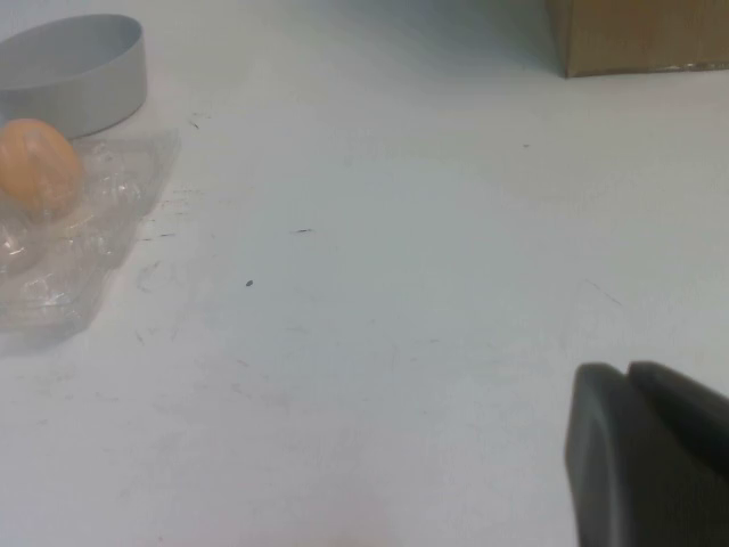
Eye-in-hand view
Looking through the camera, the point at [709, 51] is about 44.0 centimetres away.
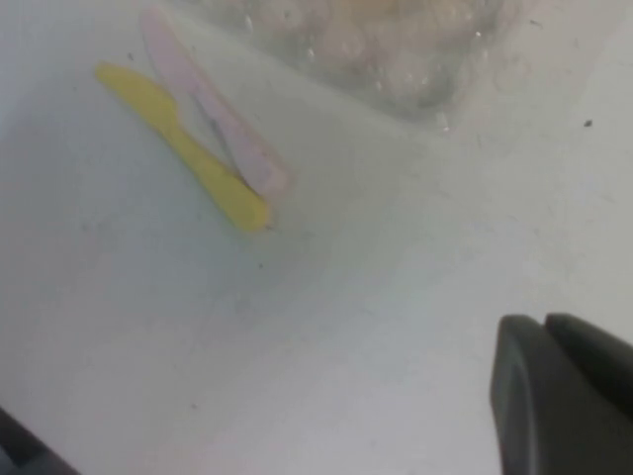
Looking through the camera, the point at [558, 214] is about 33.3 centimetres away.
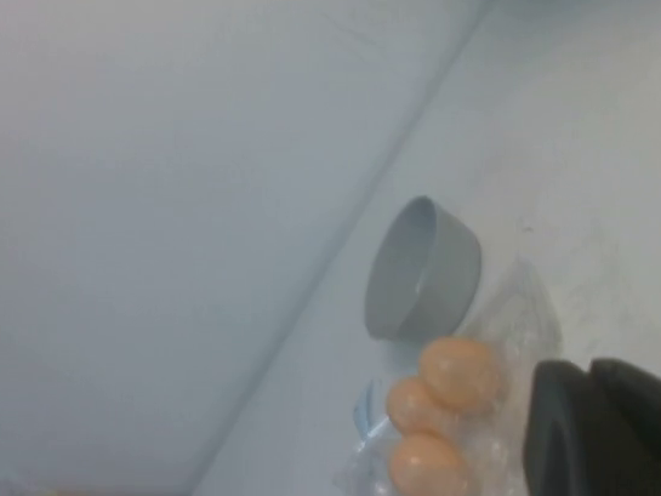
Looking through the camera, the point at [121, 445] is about 109.6 centimetres away.
